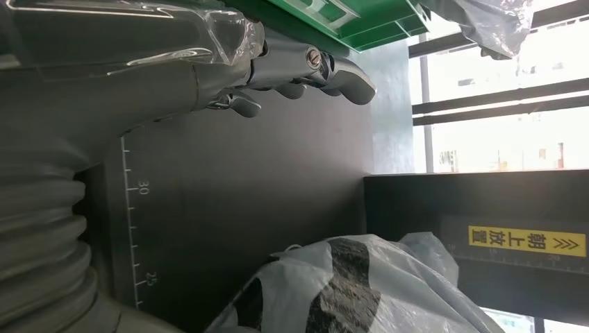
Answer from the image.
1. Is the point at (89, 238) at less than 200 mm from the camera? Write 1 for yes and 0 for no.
1
